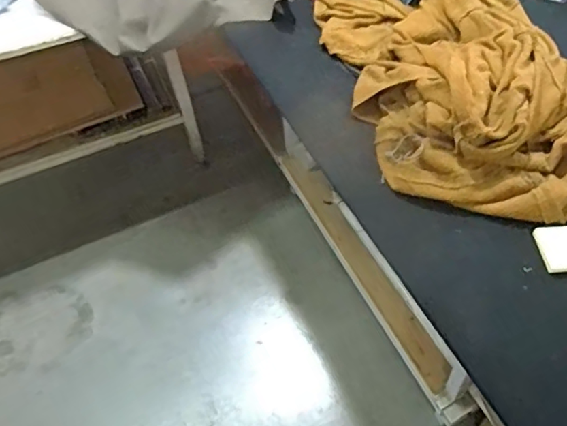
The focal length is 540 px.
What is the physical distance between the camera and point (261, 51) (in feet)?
4.53

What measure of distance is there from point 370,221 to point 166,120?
1.02 metres

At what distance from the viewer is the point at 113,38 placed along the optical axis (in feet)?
4.75

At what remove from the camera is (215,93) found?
2.28 metres

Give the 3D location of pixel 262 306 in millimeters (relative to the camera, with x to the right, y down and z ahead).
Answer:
(-53, 285, 1734)

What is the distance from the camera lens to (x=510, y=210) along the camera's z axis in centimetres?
97.9

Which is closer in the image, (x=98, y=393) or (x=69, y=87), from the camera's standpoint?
(x=98, y=393)

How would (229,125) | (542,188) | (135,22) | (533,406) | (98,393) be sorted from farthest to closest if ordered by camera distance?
(229,125)
(98,393)
(135,22)
(542,188)
(533,406)

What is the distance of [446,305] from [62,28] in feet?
3.97

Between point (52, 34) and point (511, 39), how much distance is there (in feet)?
3.84

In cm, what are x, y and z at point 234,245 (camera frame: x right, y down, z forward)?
(-15.5, 10.7, 192.0)

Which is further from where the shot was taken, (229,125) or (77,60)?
(229,125)

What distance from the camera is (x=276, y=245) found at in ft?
6.18

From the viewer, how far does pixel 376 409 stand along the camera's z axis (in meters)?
1.56

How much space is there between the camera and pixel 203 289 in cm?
181.4

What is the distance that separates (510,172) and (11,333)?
4.871 feet

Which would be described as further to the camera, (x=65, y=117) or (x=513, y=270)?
(x=65, y=117)

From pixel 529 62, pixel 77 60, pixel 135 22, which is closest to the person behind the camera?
pixel 529 62

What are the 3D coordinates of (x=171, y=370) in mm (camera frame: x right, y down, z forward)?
(-305, 442, 1648)

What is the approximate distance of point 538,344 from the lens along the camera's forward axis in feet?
2.90

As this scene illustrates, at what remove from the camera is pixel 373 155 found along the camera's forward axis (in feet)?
3.66

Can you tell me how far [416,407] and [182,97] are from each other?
1.20m

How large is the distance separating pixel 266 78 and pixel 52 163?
2.716ft
